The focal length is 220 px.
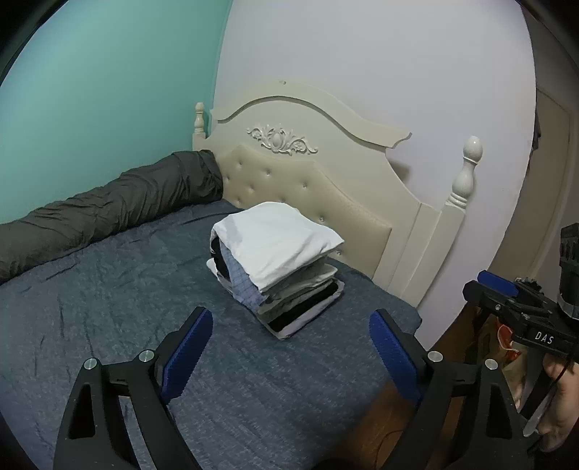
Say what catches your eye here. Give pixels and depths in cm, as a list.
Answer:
- cream padded headboard (308, 192): 86.7 cm
- rolled dark grey duvet (109, 206): 81.5 cm
- wooden floor (380, 416): 82.9 cm
- blue bed (109, 289): 61.6 cm

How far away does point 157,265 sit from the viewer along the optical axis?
77.3cm

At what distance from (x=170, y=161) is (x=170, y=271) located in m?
0.67

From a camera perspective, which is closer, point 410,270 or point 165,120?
point 410,270

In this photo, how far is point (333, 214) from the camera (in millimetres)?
828

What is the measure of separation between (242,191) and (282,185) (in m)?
0.27

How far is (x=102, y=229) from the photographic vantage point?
79.1cm

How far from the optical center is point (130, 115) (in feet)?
2.79

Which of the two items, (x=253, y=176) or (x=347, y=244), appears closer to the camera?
(x=347, y=244)

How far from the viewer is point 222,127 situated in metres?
1.06

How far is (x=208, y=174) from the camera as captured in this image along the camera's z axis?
1.11 meters

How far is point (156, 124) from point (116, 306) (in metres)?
1.05

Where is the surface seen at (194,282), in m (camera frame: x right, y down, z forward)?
(-0.339, 0.127, 0.743)

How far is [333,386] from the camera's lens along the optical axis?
468 millimetres

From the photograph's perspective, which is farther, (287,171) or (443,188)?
(287,171)

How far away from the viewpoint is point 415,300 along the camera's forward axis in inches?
28.51

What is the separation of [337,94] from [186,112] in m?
0.96

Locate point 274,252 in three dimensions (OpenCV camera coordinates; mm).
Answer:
(-35, 12, 501)
